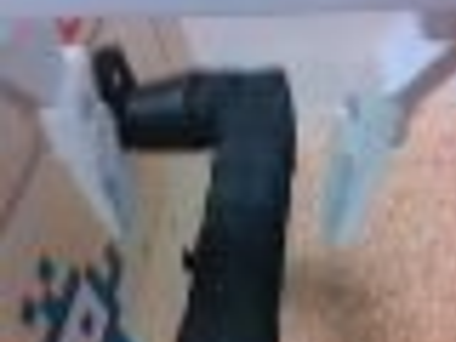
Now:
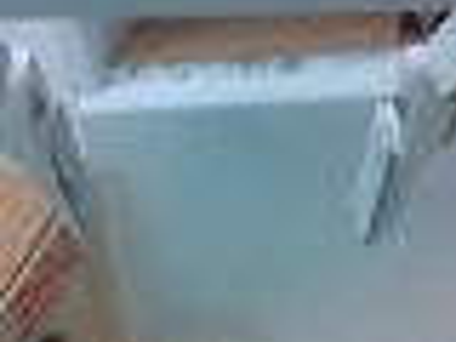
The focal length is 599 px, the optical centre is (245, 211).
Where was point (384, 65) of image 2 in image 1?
out of view
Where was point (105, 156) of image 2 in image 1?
out of view
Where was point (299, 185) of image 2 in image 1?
out of view
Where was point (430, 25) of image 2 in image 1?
out of view
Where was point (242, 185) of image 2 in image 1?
out of view
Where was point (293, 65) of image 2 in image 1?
out of view
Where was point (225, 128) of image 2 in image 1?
out of view
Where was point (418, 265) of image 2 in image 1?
out of view
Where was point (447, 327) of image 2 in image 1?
out of view
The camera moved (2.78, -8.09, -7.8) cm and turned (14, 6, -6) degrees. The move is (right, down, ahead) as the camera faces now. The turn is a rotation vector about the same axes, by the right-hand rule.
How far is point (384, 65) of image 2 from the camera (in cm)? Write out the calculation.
Same point in image 1: out of view, so can't triangulate
Depth ≈ 40.5 cm
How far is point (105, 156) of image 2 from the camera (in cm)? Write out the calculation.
Same point in image 1: out of view, so can't triangulate
Depth ≈ 42.5 cm
